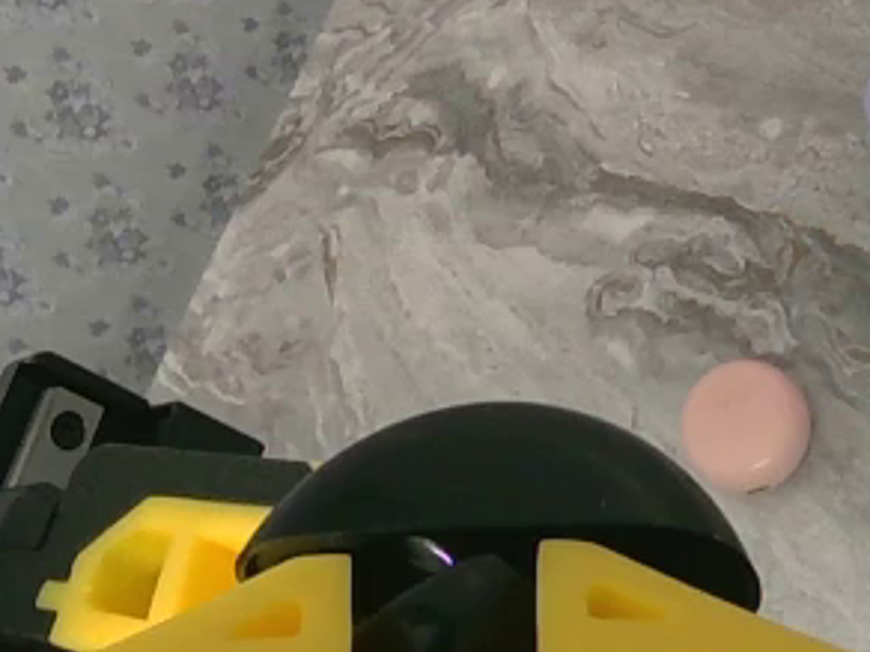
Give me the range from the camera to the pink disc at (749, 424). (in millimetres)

421 millimetres

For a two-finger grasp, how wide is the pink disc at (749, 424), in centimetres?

4.6 centimetres

